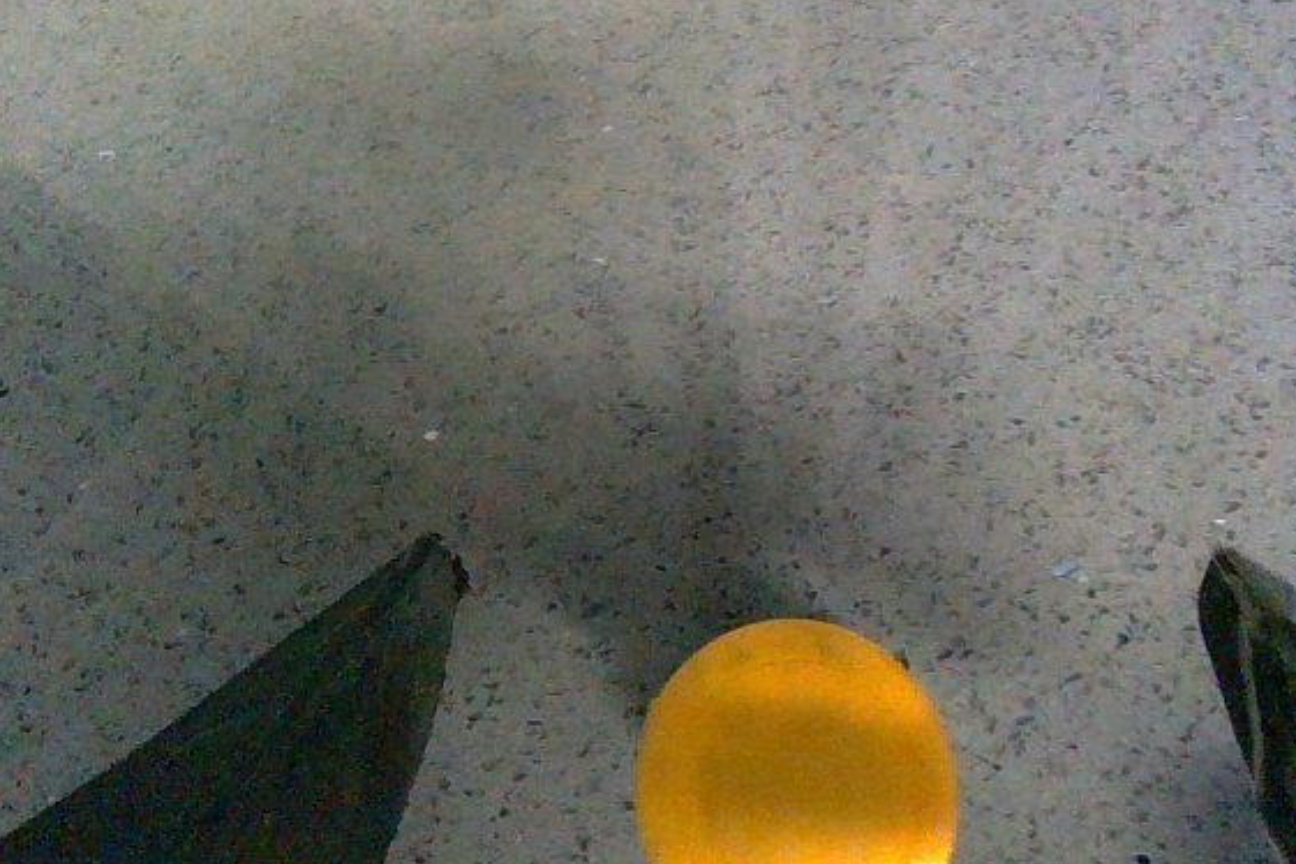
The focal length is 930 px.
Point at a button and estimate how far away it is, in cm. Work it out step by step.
Location: (795, 772)
Opposite edges: (636, 769), (955, 769)
Span in pixels = 955 − 636 = 319 px
Actual span ≈ 3.7 cm
Distance from the camera = focal length × actual span / span in pixels = 930 × 3.7 / 319 = 10.8 cm
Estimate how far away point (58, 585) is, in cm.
19.9
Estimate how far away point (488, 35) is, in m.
0.26
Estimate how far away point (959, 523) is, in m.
0.20
